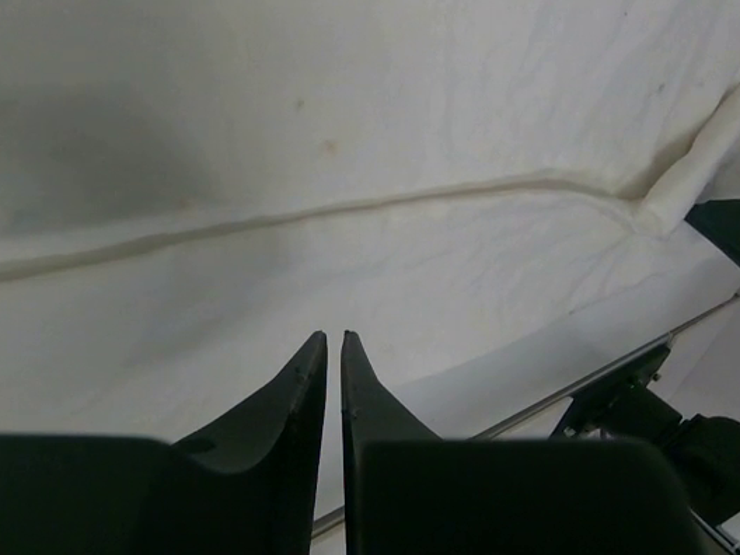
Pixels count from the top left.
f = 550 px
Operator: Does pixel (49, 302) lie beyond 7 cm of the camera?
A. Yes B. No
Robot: A
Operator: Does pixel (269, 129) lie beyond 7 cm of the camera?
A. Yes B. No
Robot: A
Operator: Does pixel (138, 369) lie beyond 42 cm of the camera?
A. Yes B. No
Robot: B
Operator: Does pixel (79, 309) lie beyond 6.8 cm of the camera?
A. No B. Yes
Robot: B
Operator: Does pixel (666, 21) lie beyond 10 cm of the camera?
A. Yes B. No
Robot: A
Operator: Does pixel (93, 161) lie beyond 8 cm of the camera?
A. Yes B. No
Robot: A
